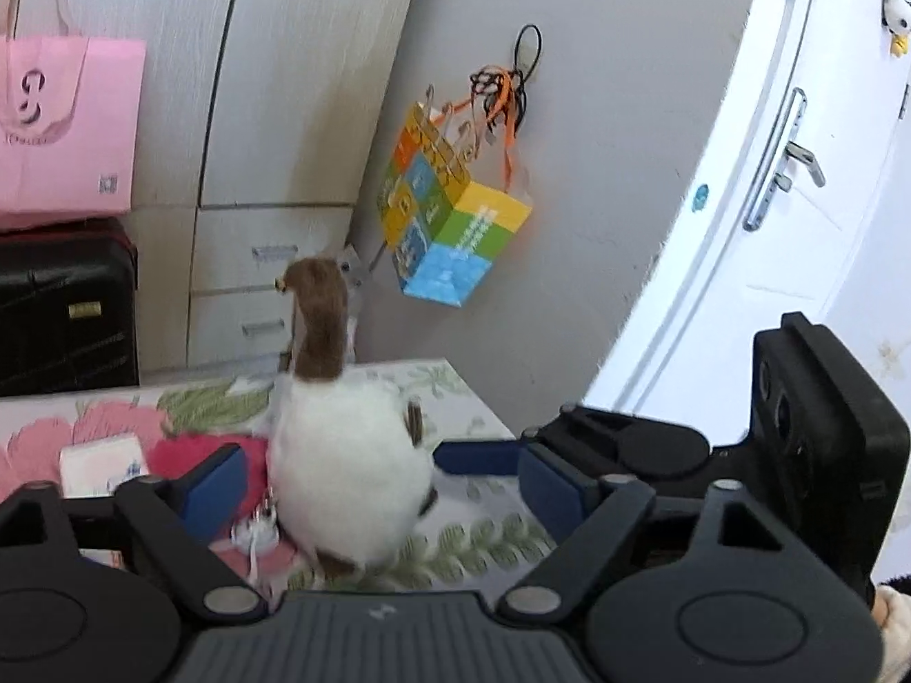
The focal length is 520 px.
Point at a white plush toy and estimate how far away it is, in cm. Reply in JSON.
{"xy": [349, 472], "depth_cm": 19.2}
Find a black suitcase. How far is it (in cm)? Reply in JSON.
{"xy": [22, 313], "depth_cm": 56.8}
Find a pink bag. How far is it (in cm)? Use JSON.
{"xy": [36, 127], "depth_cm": 54.0}
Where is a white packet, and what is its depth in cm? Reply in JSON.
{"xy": [101, 468], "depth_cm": 20.2}
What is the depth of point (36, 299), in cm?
57.2
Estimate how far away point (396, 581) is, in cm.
22.1
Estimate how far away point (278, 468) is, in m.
0.198
